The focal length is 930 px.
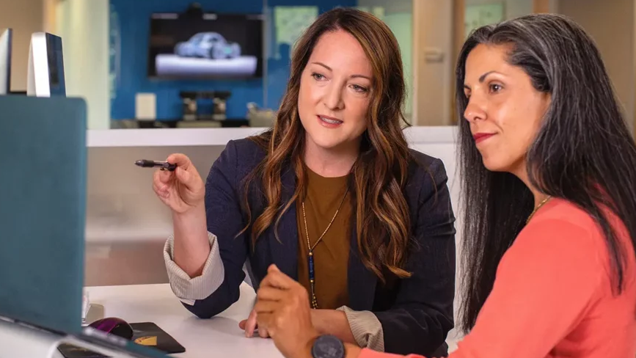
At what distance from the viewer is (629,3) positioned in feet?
27.4

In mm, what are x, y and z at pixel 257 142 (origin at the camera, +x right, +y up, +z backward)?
(-141, 85, -2187)

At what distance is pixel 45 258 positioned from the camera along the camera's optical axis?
113cm

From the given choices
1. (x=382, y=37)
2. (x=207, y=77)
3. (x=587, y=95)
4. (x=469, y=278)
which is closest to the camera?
(x=587, y=95)

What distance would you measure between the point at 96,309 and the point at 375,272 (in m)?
0.61

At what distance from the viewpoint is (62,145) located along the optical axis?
1103mm

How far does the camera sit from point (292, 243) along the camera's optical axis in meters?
2.07

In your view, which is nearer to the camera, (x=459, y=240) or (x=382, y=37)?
(x=382, y=37)

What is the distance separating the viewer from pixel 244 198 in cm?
210

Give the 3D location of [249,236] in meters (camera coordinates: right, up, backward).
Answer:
(-0.16, -0.13, -2.12)

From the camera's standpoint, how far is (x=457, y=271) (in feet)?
9.37

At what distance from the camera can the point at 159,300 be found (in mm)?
2137

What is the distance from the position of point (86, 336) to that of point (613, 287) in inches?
28.6

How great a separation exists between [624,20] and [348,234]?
6.97 meters

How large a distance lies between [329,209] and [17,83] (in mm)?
13165

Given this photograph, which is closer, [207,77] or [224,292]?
[224,292]

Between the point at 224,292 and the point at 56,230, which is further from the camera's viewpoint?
the point at 224,292

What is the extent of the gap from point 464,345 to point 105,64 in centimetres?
781

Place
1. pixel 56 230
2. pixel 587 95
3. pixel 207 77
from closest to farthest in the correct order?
pixel 56 230
pixel 587 95
pixel 207 77

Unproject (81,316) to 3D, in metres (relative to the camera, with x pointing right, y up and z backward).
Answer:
(-0.28, -0.16, -1.10)

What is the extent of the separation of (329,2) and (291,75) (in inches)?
249

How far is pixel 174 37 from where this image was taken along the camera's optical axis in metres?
8.08

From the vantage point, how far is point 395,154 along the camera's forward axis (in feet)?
6.80
